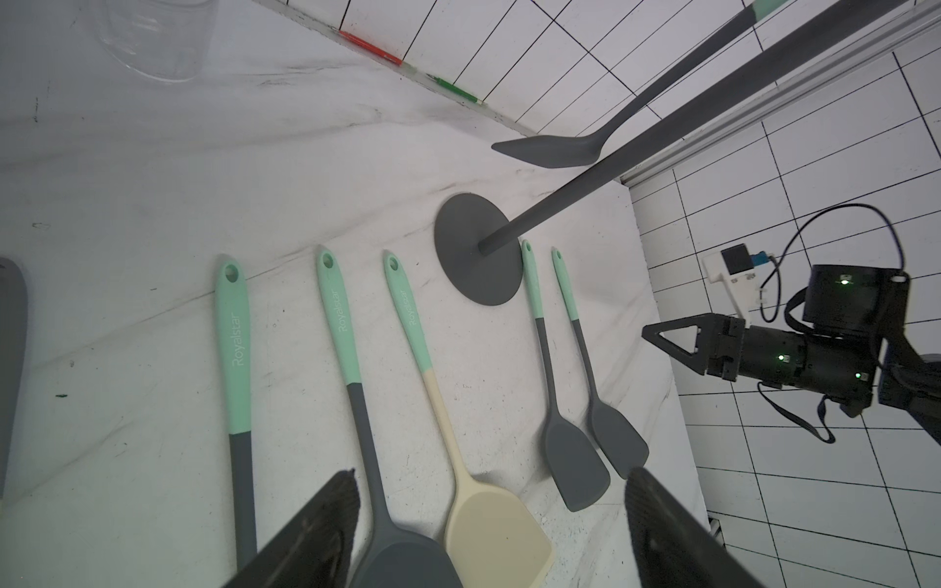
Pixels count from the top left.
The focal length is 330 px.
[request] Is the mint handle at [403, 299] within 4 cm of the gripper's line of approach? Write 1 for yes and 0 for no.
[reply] 0
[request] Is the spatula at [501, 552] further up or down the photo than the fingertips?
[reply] Down
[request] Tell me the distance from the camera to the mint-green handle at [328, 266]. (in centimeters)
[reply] 29.0 cm
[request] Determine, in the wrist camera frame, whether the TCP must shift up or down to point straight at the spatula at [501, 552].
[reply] Down
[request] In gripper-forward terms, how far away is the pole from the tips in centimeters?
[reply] 17.6 cm
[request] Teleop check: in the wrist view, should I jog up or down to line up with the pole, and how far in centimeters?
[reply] 13.1 cm up
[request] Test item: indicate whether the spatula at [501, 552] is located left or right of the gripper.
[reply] Right
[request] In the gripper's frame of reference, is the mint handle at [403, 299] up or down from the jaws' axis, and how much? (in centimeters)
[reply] 6.1 cm down
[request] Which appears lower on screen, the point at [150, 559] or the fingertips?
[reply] The point at [150, 559]
